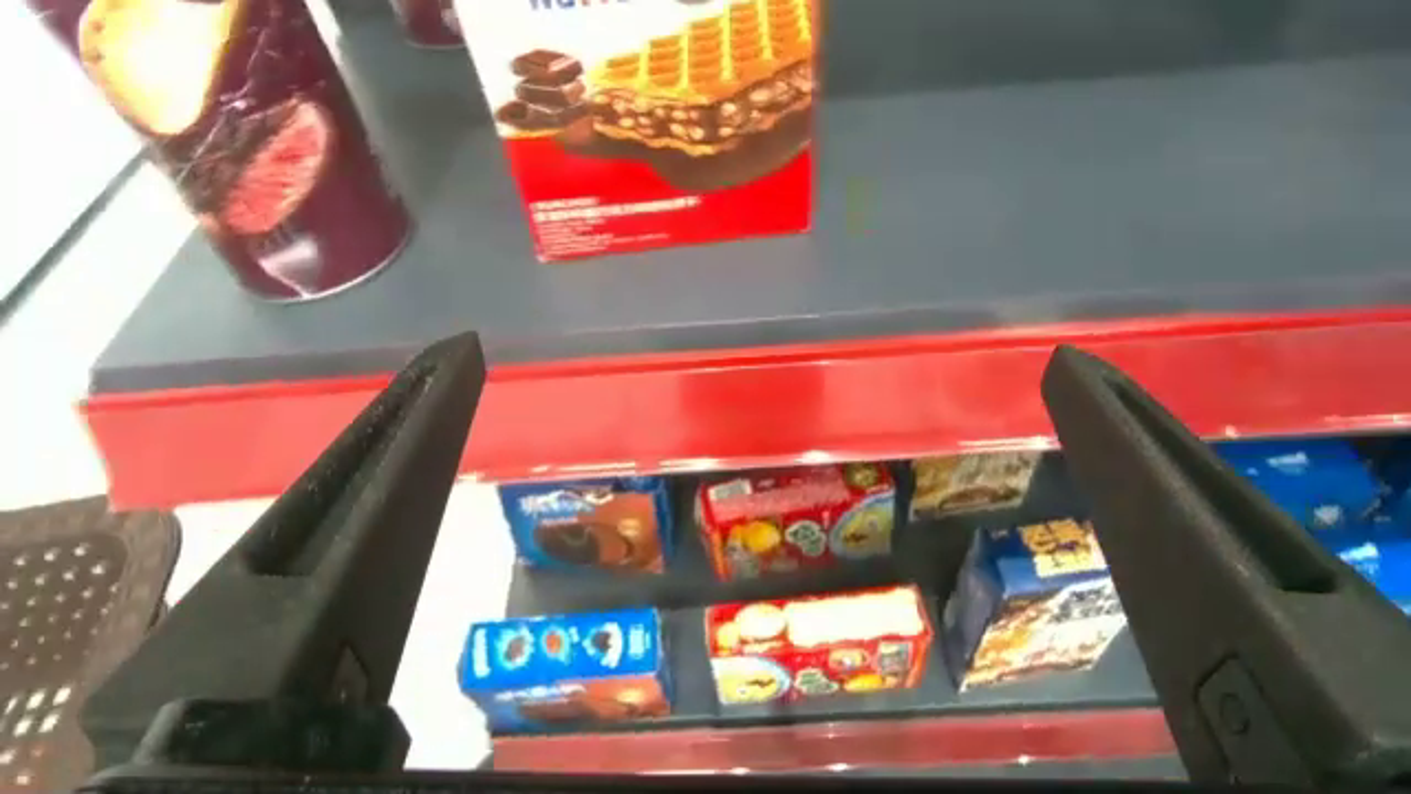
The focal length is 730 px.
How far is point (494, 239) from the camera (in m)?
0.27
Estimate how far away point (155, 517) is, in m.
0.27
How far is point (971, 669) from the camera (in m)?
0.49
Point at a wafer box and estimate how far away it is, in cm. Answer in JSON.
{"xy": [660, 111], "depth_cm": 21.6}
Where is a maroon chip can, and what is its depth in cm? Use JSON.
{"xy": [252, 133], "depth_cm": 21.5}
